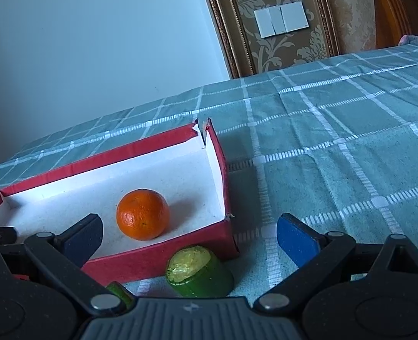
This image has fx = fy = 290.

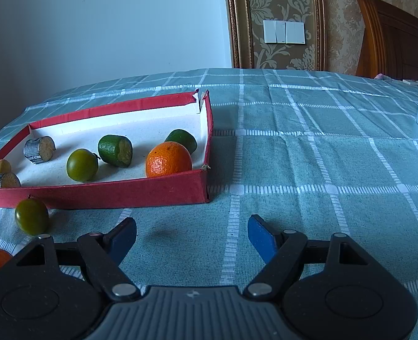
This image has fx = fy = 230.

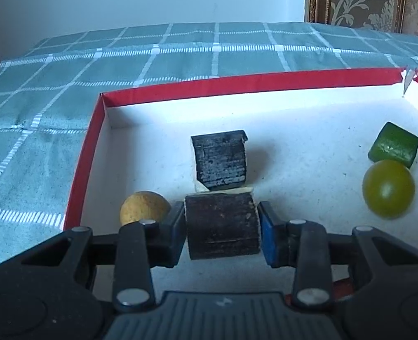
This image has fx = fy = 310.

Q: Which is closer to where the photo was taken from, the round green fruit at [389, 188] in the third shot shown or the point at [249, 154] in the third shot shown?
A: round green fruit at [389, 188] in the third shot shown
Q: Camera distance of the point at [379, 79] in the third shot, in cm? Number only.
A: 26.4
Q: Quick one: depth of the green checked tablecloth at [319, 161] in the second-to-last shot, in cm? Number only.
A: 21.9
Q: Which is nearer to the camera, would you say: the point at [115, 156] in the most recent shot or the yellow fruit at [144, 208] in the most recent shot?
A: yellow fruit at [144, 208] in the most recent shot
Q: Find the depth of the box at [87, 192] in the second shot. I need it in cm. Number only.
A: 16.9
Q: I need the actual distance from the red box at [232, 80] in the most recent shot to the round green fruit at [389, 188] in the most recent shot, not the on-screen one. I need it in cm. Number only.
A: 15.1
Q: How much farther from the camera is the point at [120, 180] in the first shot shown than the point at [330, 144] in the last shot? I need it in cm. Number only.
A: 10.4
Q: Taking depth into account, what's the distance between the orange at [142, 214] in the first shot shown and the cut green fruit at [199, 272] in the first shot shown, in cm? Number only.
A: 7.9
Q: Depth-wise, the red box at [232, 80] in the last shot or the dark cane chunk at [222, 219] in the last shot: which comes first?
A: dark cane chunk
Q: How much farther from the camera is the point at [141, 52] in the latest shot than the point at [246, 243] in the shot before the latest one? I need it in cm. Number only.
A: 25.7
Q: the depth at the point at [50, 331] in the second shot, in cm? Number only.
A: 3.3
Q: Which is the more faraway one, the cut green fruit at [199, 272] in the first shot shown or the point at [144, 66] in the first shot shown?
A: point at [144, 66] in the first shot shown
